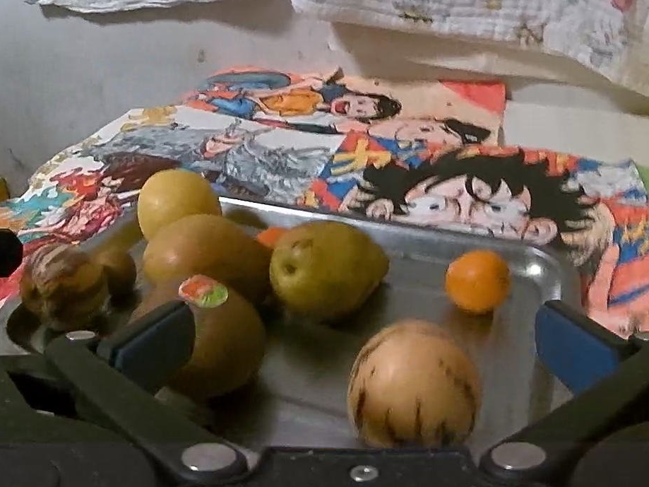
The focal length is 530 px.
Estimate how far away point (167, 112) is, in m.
0.530
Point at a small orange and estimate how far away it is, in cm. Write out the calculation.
Location: (478, 282)
Edge pixels: (445, 281), (510, 281)
Apparent span = 510 − 445 = 65 px
Actual span ≈ 3.5 cm
Distance from the camera = focal length × actual span / apparent span = 530 × 3.5 / 65 = 28.5 cm
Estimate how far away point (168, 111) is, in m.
0.536
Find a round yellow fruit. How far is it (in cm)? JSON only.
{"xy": [172, 196], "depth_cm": 31.0}
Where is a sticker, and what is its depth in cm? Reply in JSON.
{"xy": [203, 291], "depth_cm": 21.8}
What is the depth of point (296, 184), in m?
0.421
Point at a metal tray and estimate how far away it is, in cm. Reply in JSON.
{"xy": [297, 396], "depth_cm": 22.9}
